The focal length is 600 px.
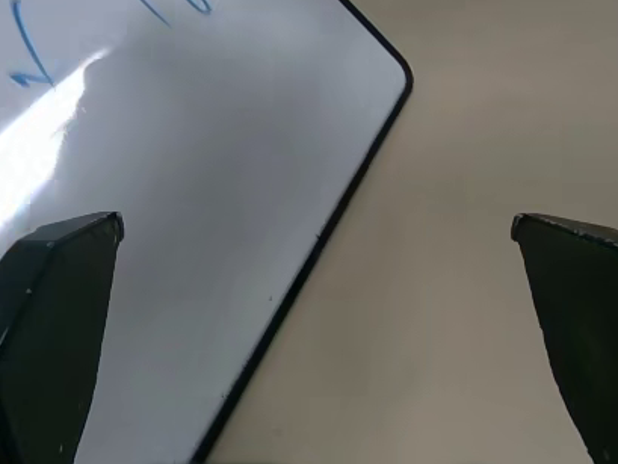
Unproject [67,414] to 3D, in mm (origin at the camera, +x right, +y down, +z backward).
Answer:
(-31, 23, -75)

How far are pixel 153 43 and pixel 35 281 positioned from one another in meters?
0.17

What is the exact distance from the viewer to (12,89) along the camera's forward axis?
18.1 centimetres

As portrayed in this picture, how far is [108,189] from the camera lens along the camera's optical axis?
0.629 feet

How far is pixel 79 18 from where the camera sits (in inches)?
7.83

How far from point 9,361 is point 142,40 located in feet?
0.57

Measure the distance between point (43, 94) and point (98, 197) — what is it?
0.04m

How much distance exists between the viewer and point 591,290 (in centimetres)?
8.4

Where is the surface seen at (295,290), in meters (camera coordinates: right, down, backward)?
(-0.005, 0.021, -0.222)

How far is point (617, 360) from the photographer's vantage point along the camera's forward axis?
79 millimetres

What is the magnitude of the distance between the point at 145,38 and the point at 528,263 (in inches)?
6.47

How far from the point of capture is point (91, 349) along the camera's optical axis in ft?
0.28

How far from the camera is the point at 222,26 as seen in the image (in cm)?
23.2

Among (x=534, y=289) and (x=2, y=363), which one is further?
(x=534, y=289)

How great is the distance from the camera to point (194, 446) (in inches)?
7.39

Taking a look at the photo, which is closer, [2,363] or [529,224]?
[2,363]

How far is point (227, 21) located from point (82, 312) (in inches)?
7.09

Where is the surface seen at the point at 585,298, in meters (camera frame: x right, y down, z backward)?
(0.039, 0.009, -0.086)

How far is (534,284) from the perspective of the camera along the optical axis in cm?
10.2
